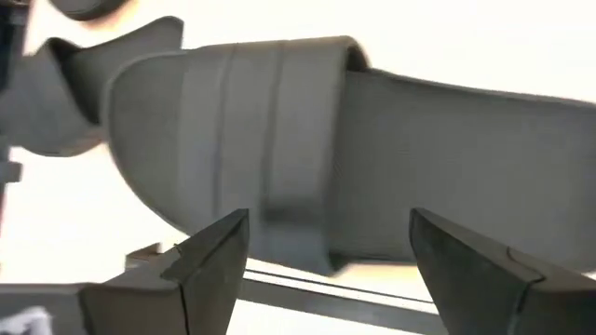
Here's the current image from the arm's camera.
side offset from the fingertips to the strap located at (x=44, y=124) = Left by 0.275 m.
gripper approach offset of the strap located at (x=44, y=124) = 0.210 m.
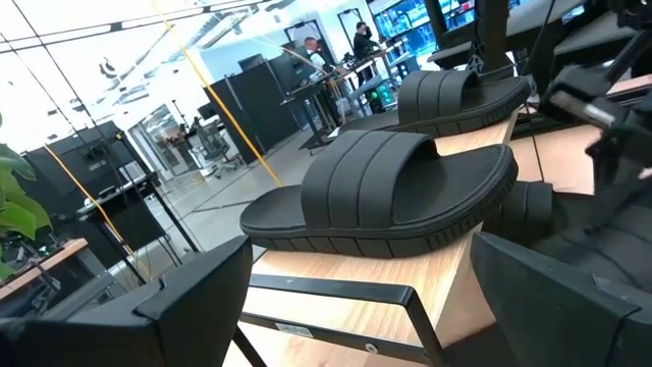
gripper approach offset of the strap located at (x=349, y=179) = 0.130 m.
